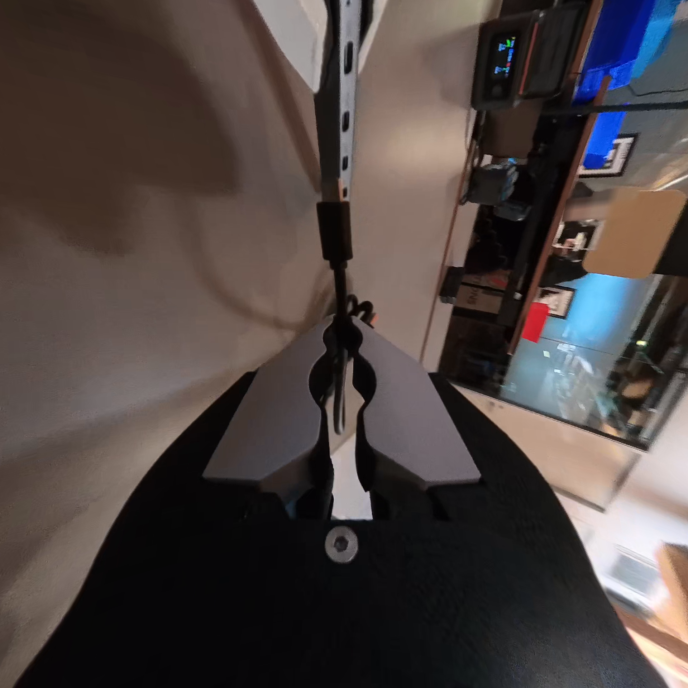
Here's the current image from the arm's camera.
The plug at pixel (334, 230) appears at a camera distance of 0.11m.
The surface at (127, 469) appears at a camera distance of 0.13m.
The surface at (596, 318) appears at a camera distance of 3.10m.
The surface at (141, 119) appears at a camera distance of 0.10m.
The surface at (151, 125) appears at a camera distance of 0.10m.
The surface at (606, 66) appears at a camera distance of 1.19m.
